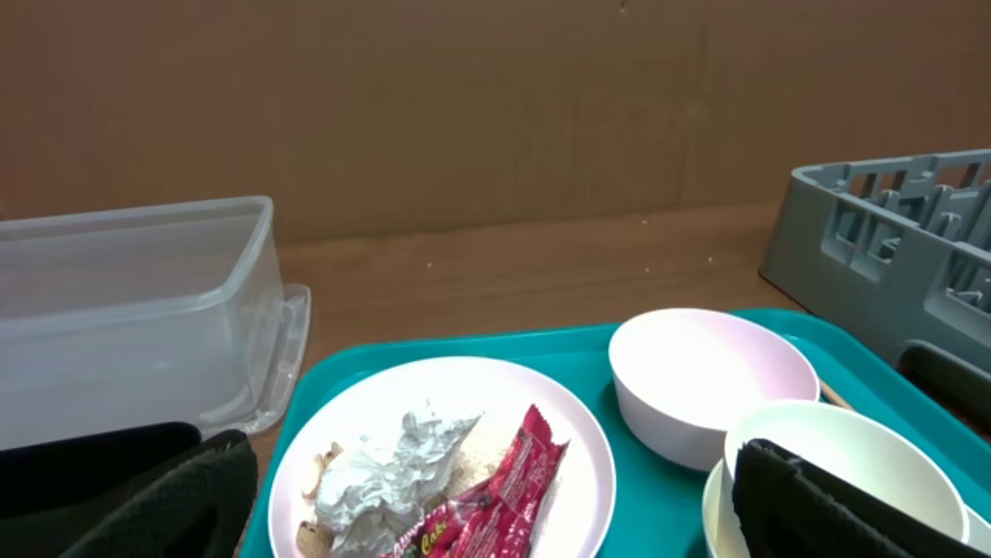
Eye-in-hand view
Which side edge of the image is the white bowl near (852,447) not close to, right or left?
left
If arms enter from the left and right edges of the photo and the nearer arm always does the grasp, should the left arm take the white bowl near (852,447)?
no
